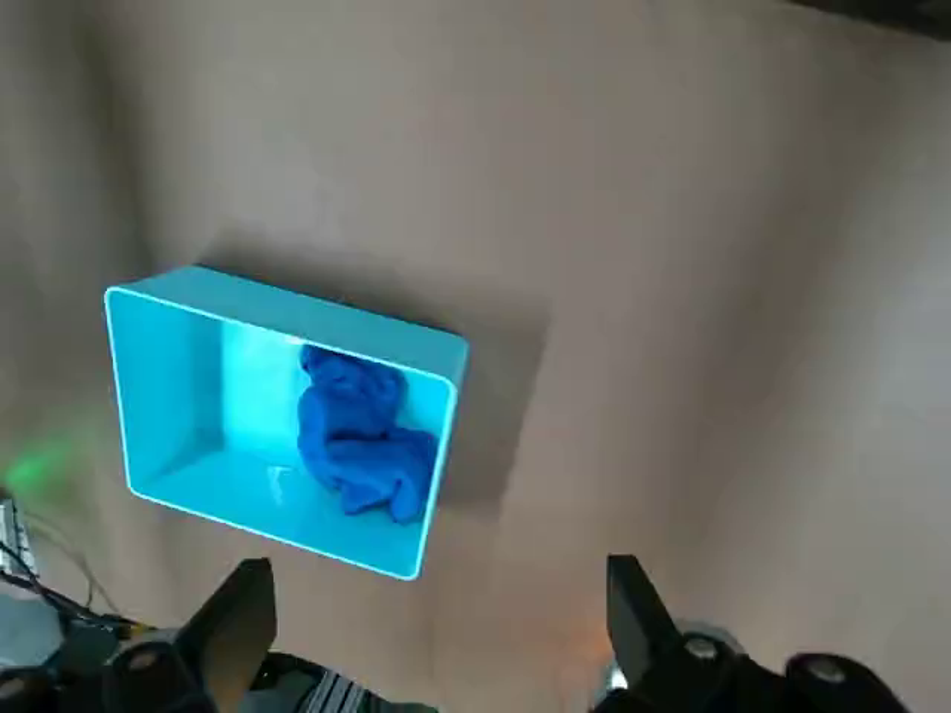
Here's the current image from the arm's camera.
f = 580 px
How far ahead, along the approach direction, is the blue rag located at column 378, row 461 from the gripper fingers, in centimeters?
approx. 40.5cm

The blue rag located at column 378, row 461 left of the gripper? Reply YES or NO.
YES

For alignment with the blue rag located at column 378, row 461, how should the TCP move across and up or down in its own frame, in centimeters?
left by 9.1cm, then down by 9.4cm

